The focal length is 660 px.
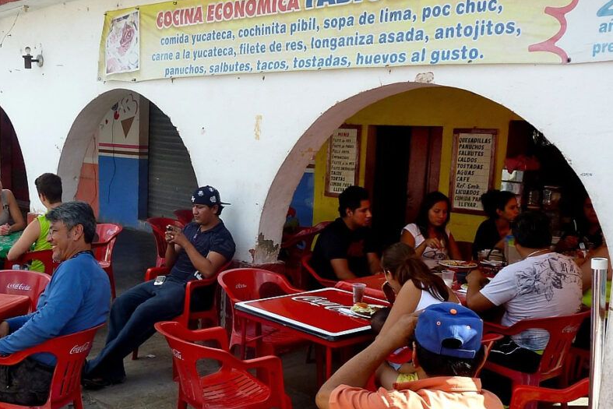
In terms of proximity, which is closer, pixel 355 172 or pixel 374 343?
pixel 374 343

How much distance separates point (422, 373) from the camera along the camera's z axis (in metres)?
2.09

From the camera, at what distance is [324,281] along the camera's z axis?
5033mm

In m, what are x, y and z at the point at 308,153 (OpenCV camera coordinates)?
(0.02, -0.39, 5.12)

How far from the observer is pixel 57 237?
11.3 feet

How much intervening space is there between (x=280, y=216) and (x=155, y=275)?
116 centimetres

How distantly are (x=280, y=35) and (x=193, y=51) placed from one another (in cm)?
110

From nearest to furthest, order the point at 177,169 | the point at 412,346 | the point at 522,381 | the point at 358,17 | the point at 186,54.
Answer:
1. the point at 412,346
2. the point at 522,381
3. the point at 358,17
4. the point at 186,54
5. the point at 177,169

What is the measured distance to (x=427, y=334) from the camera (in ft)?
6.76

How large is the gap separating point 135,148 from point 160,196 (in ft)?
3.12

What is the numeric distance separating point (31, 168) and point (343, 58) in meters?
4.78

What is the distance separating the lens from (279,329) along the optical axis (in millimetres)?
4301

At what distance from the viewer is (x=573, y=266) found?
12.8ft

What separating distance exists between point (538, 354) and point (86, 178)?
10415 mm

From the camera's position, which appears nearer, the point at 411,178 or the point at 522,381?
the point at 522,381

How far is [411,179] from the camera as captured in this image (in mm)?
7690

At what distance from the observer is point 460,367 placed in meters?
2.04

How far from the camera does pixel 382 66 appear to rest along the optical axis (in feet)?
14.1

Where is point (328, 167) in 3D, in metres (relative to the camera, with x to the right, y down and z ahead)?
(0.27, -0.46, 8.26)

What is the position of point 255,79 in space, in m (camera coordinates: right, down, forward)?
(-0.40, -0.99, 5.19)

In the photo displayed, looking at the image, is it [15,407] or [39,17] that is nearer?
[15,407]

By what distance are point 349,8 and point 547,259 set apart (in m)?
2.09

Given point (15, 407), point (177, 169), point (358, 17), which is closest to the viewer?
point (15, 407)
